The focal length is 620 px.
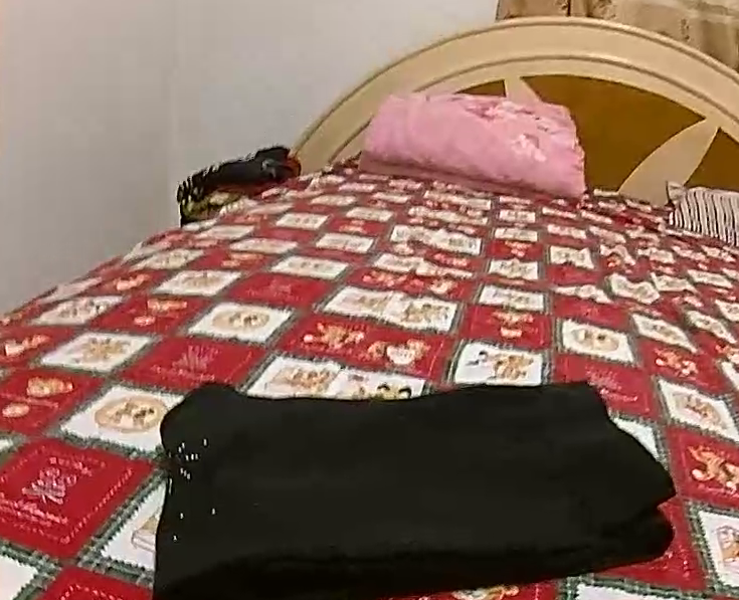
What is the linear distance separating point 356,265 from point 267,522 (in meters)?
0.55

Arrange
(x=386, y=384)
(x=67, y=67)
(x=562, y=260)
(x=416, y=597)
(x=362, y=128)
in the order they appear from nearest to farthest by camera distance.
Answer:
(x=416, y=597), (x=386, y=384), (x=562, y=260), (x=67, y=67), (x=362, y=128)

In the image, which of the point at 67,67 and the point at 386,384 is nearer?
the point at 386,384

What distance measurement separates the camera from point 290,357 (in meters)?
0.53

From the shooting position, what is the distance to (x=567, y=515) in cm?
30.0

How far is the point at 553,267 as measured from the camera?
35.22 inches

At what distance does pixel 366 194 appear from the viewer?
129.7 cm

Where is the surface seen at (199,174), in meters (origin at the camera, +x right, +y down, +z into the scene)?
(-0.489, -0.383, 1.743)

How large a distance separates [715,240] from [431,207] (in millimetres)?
719

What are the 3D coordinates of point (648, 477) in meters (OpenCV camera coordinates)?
(0.157, 0.094, 0.311)

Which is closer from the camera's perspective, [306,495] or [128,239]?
[306,495]

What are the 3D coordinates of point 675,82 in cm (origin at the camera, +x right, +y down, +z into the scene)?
(88.5, -70.7, 163.2)

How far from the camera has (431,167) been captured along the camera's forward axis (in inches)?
59.51

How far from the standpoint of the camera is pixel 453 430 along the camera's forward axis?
36.0 centimetres

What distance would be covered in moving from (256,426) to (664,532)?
0.792 ft

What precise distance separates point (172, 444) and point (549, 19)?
179.5 cm

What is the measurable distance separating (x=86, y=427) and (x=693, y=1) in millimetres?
2010

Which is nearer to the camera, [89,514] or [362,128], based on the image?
[89,514]

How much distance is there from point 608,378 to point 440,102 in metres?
1.25

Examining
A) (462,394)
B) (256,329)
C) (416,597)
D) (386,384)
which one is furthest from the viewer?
(256,329)

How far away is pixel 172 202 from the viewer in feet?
7.26

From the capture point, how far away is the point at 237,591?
25.1 cm

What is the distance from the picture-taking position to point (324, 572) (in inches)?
10.16
